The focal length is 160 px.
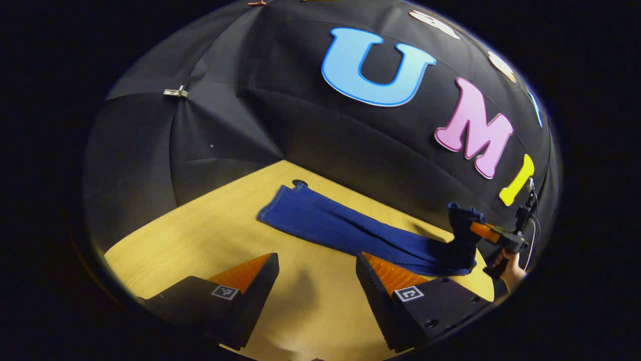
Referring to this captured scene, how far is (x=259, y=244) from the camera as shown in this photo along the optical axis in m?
0.275

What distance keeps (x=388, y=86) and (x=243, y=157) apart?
0.586m

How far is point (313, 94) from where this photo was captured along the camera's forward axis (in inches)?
16.76

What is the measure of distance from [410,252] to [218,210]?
50.4cm

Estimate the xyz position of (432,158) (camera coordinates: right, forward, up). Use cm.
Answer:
(35.0, 43.5, 9.3)

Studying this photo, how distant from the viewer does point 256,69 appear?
39.4cm

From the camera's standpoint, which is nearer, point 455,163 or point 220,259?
point 220,259

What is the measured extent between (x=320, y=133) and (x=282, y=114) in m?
0.154

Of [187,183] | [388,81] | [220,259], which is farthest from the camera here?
[187,183]

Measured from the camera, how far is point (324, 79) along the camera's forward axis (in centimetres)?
38.8

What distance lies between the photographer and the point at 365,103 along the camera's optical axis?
1.316 ft

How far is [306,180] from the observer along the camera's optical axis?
57.1cm

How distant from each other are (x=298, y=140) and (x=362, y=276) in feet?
1.722

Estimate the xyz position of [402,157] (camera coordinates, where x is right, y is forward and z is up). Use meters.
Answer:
(0.251, 0.473, 0.096)

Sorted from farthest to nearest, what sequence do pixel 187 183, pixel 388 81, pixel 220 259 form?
pixel 187 183 → pixel 388 81 → pixel 220 259

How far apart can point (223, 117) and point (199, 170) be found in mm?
257

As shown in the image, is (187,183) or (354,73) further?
(187,183)

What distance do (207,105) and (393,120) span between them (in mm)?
636

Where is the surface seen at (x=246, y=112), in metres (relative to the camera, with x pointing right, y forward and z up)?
(-0.284, 0.487, 0.297)

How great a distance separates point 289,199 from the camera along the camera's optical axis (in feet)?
1.398

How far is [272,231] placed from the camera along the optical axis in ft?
1.040

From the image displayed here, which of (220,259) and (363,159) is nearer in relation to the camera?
(220,259)

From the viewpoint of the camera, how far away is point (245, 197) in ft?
1.259
